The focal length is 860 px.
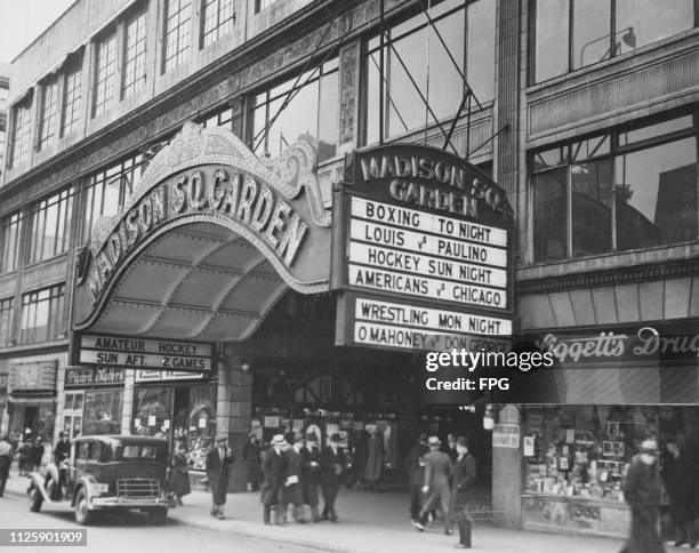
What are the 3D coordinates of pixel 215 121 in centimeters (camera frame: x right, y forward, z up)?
(-478, 3061, 551)

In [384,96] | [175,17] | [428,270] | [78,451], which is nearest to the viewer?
[428,270]

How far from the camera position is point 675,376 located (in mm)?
15375

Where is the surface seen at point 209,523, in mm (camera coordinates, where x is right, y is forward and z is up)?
(-3038, 18672, -5370)

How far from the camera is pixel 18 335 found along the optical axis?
4191 centimetres

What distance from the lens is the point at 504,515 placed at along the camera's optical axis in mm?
17828

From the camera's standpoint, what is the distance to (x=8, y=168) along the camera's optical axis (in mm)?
46594

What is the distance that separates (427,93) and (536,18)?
10.8 feet

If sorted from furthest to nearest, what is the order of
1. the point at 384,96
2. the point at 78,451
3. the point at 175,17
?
the point at 175,17
the point at 384,96
the point at 78,451

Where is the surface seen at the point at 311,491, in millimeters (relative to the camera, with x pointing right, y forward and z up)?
(-861, 19344, -4844)

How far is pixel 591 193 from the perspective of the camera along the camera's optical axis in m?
17.4

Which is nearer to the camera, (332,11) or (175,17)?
(332,11)

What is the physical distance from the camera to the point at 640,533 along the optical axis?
12.1 m

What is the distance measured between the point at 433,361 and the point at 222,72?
1673 cm

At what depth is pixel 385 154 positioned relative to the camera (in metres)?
14.9

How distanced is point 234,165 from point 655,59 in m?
8.44

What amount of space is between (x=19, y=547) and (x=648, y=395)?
35.9ft

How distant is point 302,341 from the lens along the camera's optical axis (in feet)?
90.6

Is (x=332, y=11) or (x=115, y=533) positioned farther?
(x=332, y=11)

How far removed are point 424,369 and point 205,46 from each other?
14.4 metres

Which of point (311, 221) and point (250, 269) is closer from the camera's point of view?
point (311, 221)

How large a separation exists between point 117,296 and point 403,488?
1113 centimetres

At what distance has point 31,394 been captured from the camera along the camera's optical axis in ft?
130
